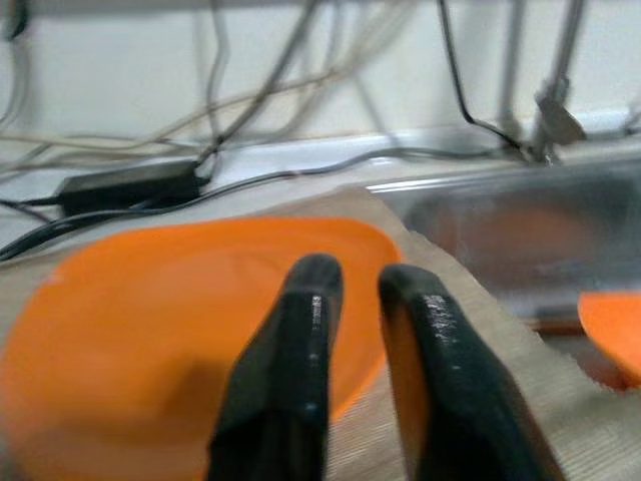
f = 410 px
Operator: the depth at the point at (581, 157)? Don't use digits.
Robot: Forty-nine centimetres
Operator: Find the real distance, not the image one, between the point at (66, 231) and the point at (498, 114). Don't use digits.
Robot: Fifty-one centimetres
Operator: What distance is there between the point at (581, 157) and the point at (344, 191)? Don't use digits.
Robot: Thirty-one centimetres
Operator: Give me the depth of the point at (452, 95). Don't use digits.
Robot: Fifty centimetres
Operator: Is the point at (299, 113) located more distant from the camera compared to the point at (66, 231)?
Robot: Yep
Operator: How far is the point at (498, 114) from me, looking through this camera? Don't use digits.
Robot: Fifty-two centimetres
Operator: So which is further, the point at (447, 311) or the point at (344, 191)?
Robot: The point at (344, 191)
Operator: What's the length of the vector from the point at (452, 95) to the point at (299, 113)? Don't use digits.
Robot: Nineteen centimetres
